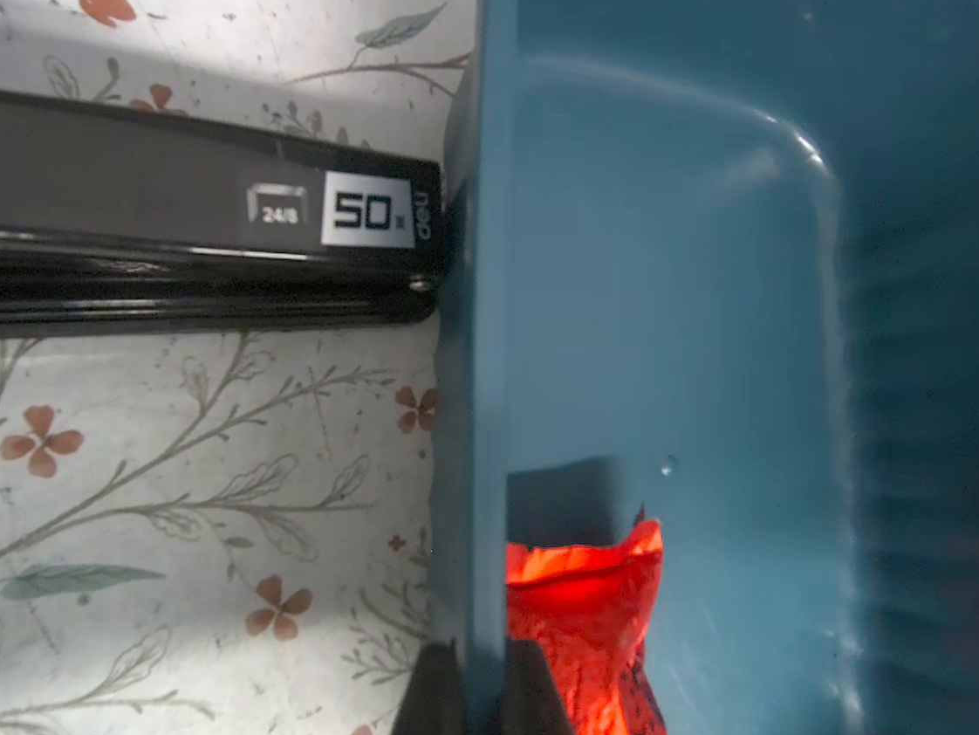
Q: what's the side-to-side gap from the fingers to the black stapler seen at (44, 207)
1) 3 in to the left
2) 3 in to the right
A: 1
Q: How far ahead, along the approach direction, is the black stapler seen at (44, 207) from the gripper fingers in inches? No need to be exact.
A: 1 in
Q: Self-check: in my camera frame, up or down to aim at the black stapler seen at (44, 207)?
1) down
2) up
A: 2
